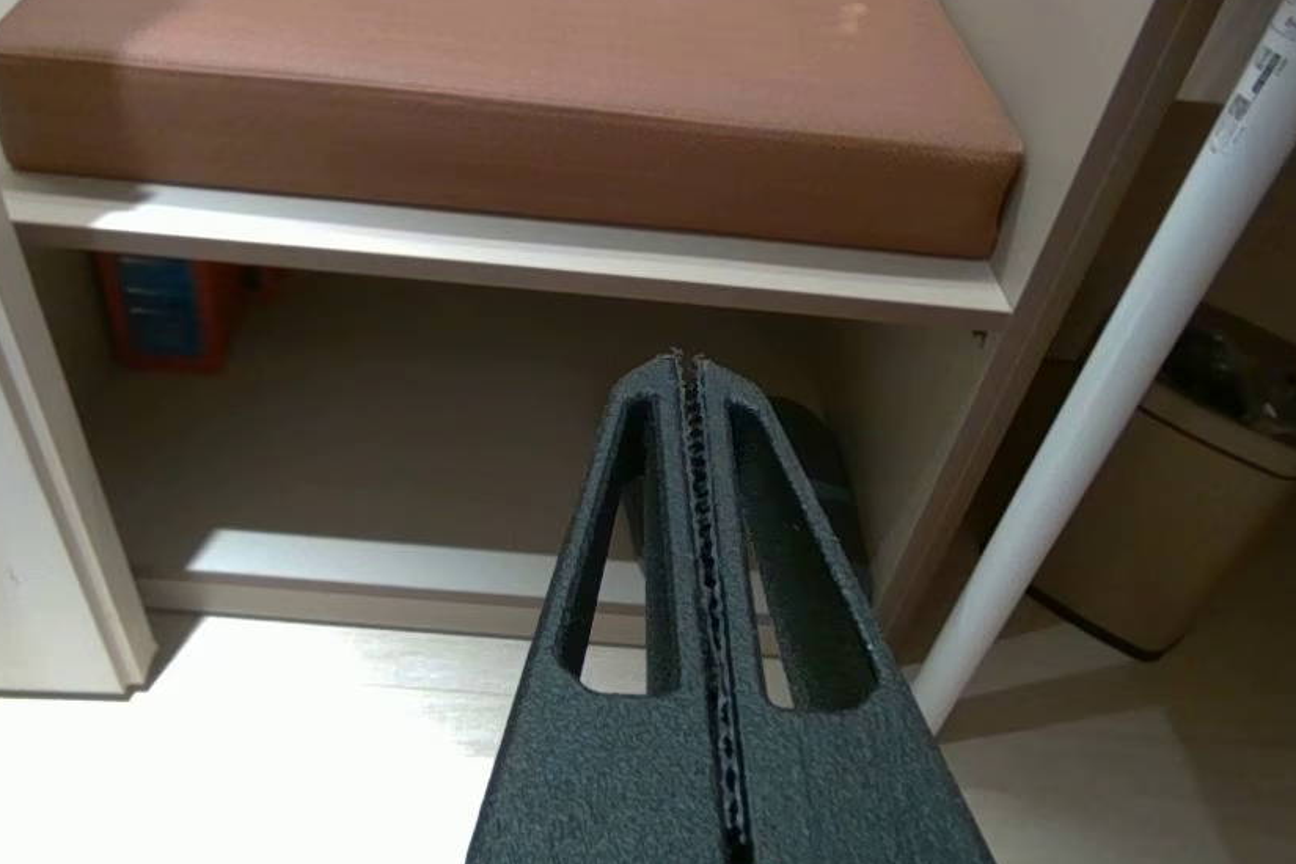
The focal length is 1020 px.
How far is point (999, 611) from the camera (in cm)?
75.2
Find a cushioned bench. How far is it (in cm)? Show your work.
Location: (501, 52)
Edges: (16, 4), (994, 96)
Span in the image = √((994 - 16)² + (96 - 4)²) = 982 px
Physical span ≈ 65.4 cm
Depth = focal length · physical span / span in the image = 1020 · 65.4 / 982 = 67.9 cm
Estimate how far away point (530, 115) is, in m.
0.642
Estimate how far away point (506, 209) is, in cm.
68.6
